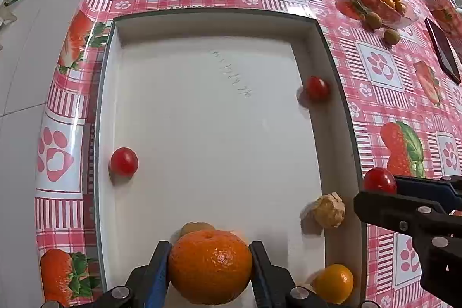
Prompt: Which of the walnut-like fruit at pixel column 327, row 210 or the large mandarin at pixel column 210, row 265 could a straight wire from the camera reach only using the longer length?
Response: the walnut-like fruit

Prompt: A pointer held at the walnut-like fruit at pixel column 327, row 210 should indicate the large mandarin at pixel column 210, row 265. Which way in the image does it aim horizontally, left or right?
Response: left

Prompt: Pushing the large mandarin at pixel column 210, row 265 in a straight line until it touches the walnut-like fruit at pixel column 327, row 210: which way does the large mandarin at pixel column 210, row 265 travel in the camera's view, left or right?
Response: right

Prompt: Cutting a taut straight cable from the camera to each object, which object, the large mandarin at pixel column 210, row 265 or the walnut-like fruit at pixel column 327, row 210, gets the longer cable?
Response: the walnut-like fruit

